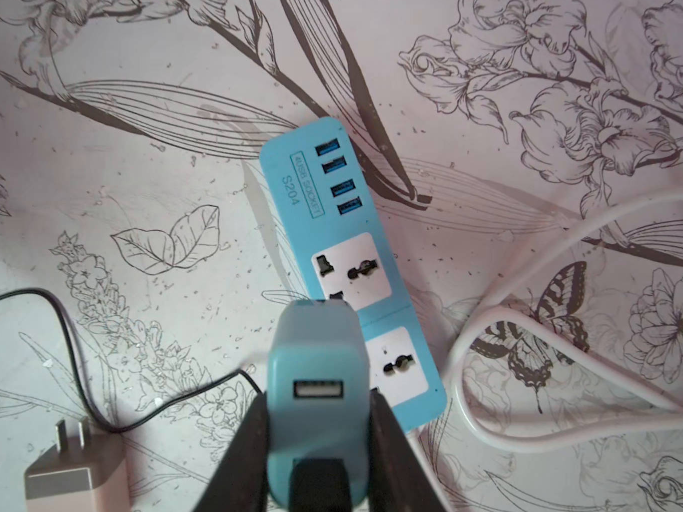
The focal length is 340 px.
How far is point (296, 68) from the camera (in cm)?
21.0
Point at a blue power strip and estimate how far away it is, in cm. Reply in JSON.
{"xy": [307, 160], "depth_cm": 17.8}
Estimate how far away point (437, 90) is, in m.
0.21
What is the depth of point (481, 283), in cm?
20.8
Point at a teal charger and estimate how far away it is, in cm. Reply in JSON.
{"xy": [317, 386], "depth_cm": 8.6}
